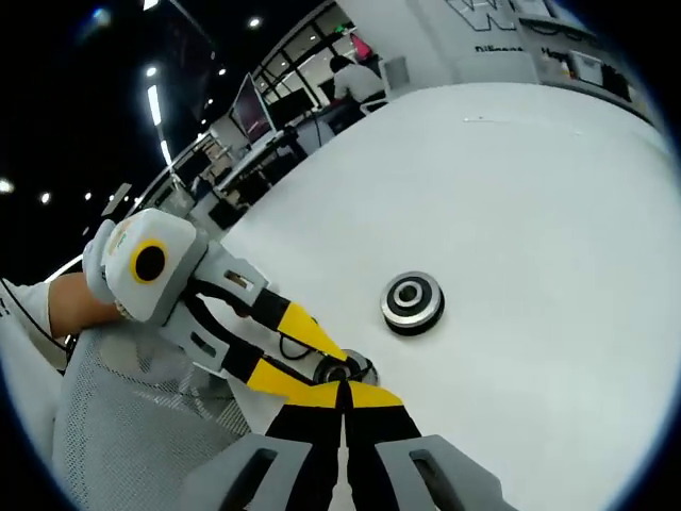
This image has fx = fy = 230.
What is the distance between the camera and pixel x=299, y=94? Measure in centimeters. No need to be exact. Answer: Somewhere near 212 cm.
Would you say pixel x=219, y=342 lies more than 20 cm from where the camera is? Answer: no
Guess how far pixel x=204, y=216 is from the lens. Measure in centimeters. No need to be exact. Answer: Its depth is about 319 cm.
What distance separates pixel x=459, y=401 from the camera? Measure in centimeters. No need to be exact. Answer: Around 10 cm.
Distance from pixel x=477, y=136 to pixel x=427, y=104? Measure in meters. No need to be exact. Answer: Approximately 0.38 m.
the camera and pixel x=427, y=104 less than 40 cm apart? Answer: no
